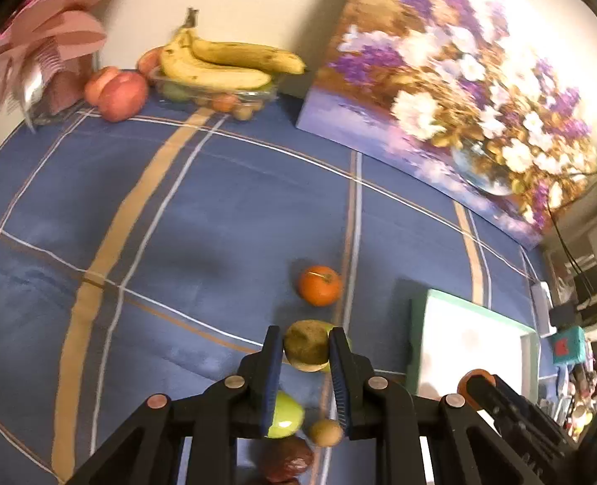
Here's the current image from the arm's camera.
The front-to-back separation from point <251, 435> back to point <392, 146> is 29.2 centimeters.
From where the picture was taken, point <207, 298> is about 20.3 centimeters away.
The camera's distance to point <488, 178> is greater than its distance to point <318, 363> by 23.2 centimeters.
In this image, the depth of point <445, 253> is roughly 31.2 centimeters.
Going straight from point <207, 298> to point <488, 178> covers 46.0 centimeters.
The distance from point <483, 289> to point <445, 253> is 8.9 centimeters.
